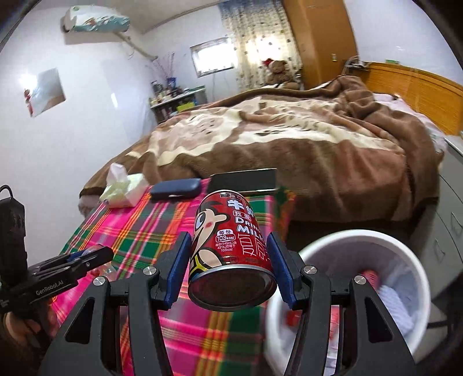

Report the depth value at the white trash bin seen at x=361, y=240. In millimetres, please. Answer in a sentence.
Judging by eye, the white trash bin seen at x=361, y=240 is 205 millimetres from the camera.
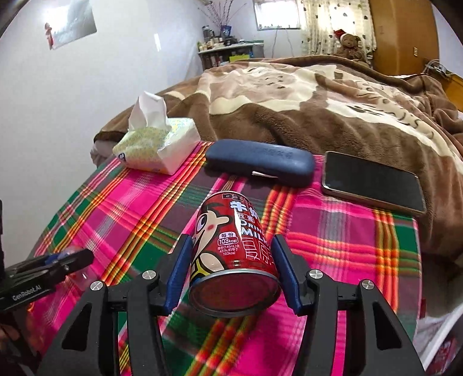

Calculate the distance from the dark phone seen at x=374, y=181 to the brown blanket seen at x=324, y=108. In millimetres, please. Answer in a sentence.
The dark phone seen at x=374, y=181 and the brown blanket seen at x=324, y=108 are 277 millimetres apart.
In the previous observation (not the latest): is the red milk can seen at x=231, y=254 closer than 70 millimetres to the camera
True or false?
False
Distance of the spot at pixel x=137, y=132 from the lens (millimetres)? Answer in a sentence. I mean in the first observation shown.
The spot at pixel x=137, y=132 sits 1904 millimetres from the camera.
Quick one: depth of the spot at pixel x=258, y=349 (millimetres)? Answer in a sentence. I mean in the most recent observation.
The z-distance from the camera to the spot at pixel x=258, y=349 is 100 millimetres.
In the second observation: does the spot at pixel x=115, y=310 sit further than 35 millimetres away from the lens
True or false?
True
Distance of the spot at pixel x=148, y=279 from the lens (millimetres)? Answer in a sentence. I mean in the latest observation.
The distance between the lens and the spot at pixel x=148, y=279 is 70 millimetres.
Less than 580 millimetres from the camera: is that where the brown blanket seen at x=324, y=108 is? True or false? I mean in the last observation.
True
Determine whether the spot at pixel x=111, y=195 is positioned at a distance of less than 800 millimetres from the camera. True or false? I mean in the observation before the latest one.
True
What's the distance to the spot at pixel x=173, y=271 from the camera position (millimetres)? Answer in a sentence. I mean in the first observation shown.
The spot at pixel x=173, y=271 lies at roughly 79 millimetres from the camera.
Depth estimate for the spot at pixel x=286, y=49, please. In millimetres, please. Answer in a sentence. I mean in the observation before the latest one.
The spot at pixel x=286, y=49 appears at a camera distance of 1686 millimetres.
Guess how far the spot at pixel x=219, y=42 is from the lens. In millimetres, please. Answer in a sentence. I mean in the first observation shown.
In camera coordinates, the spot at pixel x=219, y=42 has a depth of 1834 millimetres.
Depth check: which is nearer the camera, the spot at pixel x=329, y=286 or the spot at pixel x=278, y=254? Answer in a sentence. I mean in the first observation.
Looking at the spot at pixel x=329, y=286 and the spot at pixel x=278, y=254, what sits nearer the lens is the spot at pixel x=329, y=286.
